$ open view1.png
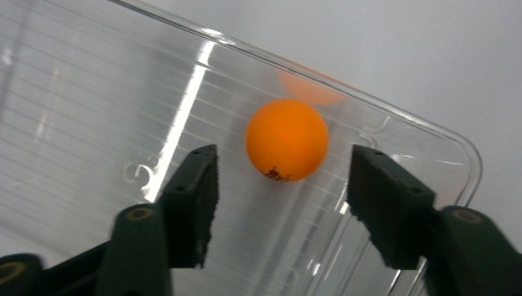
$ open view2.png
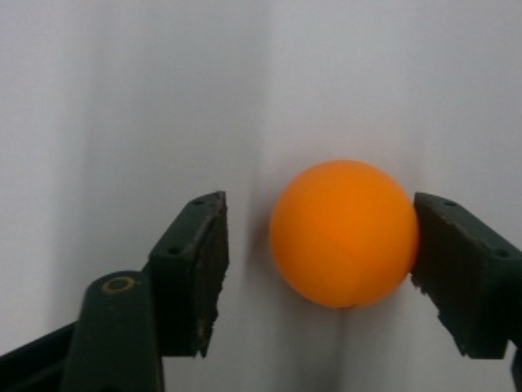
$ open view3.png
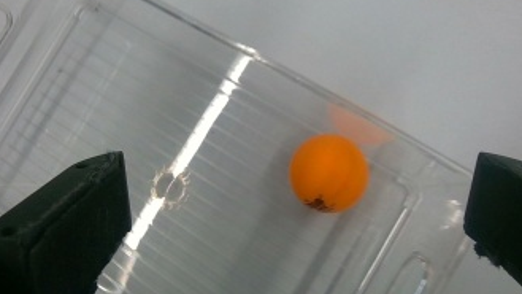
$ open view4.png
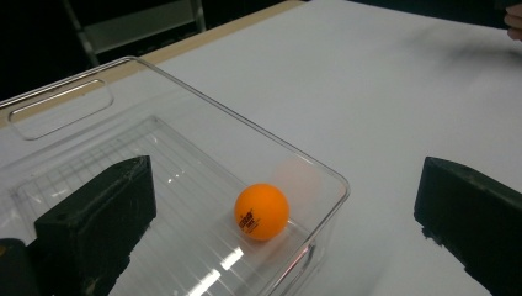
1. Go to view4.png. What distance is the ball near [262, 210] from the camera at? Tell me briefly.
About 18.4cm from the camera.
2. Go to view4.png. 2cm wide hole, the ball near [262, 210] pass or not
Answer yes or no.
no
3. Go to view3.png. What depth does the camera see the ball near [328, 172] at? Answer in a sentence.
It's 16.4cm away.
